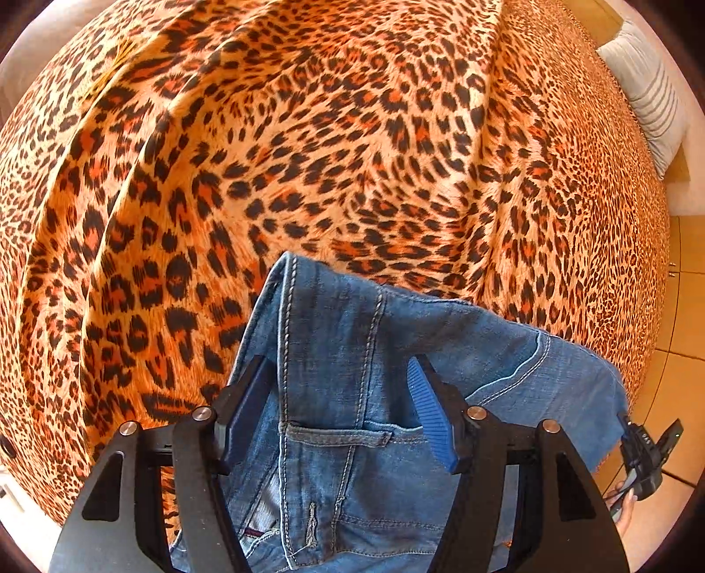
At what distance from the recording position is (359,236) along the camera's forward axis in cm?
15.6

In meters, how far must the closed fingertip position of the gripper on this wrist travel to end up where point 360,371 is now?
0.012

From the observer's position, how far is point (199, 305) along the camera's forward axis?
0.139 metres

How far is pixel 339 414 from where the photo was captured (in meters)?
0.133

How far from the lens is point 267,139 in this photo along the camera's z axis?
139mm

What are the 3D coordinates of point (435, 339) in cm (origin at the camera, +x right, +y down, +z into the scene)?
(5.1, 2.7, 13.8)

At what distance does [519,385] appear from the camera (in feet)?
0.484

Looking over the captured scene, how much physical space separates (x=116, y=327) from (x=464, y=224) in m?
0.231

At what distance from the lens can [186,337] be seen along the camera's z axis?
138 mm

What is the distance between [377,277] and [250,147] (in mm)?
109

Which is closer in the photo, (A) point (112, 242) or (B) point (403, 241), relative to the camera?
(A) point (112, 242)

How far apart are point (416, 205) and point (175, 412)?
20.4 centimetres

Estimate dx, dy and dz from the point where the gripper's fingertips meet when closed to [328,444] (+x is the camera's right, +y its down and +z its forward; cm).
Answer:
(-0.6, 5.3, 0.5)

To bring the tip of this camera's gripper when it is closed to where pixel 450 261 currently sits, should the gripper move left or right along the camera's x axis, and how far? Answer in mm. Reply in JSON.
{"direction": "right", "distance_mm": 73}

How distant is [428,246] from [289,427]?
5.33 inches

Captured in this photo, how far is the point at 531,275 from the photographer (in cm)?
18.8

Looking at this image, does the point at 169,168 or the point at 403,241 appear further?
the point at 403,241

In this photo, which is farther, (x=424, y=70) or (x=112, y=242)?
(x=424, y=70)

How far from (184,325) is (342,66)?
0.200 metres

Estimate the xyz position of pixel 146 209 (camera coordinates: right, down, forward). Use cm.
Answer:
(-10.6, -4.4, 11.6)

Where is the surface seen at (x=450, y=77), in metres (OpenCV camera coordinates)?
(0.090, -0.173, 0.157)

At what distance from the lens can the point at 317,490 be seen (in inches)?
5.40

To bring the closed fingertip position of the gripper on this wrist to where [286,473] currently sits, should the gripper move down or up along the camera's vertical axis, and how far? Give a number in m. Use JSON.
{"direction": "down", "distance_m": 0.076}

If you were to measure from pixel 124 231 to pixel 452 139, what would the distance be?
0.711ft

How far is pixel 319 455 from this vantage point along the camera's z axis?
0.136 meters
